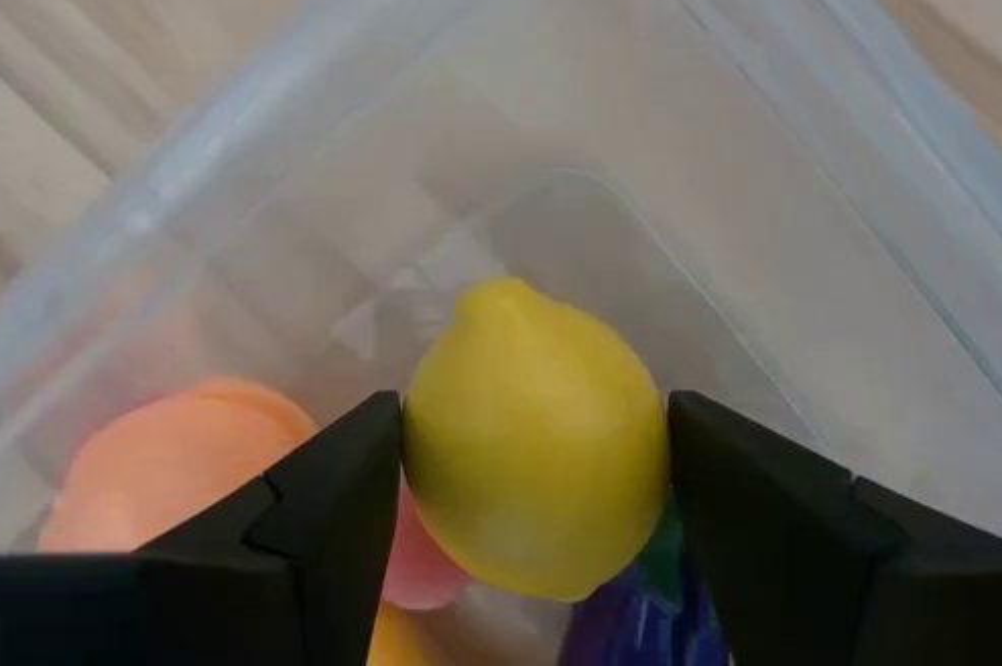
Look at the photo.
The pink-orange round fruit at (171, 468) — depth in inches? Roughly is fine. 4 inches from the camera.
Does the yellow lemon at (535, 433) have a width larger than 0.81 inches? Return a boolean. True
